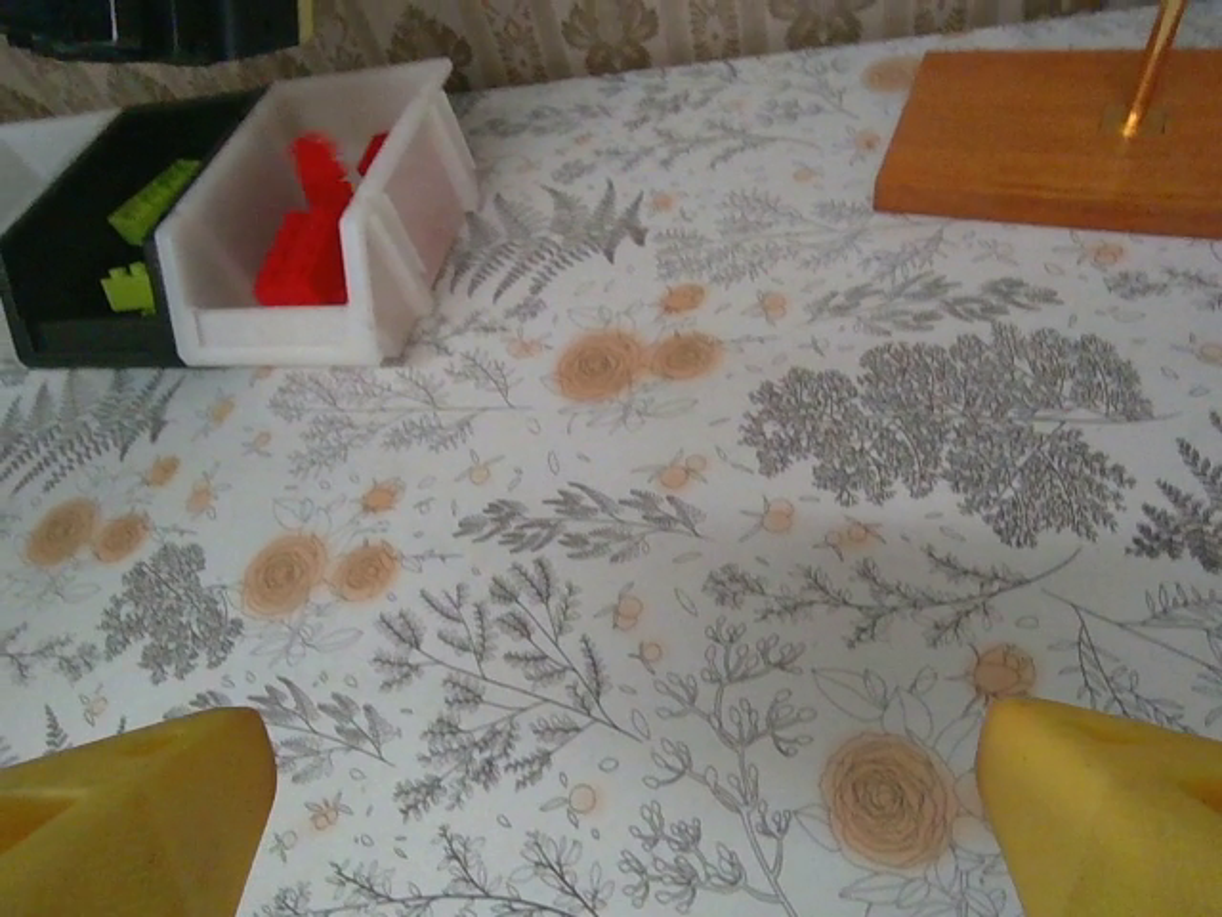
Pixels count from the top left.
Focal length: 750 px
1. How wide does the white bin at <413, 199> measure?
174 mm.
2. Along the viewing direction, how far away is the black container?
438 mm.
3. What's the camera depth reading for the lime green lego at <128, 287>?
449 mm.
